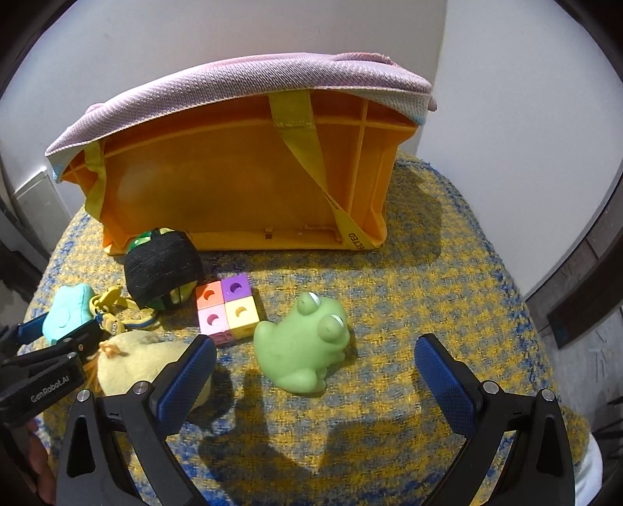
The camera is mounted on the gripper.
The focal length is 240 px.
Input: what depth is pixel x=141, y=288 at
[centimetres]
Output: I'd say 12.6 centimetres.
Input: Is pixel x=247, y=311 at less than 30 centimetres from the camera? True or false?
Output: True
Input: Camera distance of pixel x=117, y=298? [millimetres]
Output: It's about 153 millimetres away.
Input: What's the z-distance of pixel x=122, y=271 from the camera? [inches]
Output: Depth: 7.0 inches.
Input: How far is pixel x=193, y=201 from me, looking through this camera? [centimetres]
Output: Somewhere near 16.5 centimetres.
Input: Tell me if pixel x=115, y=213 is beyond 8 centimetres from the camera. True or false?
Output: True
